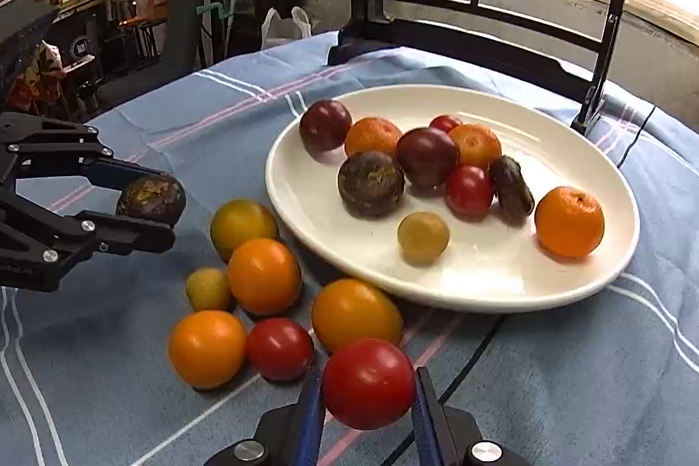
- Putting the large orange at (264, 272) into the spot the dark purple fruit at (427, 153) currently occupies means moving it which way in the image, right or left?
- Right
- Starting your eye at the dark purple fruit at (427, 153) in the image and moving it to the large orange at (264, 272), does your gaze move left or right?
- Left
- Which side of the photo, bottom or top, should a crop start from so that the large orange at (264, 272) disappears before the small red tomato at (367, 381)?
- Top
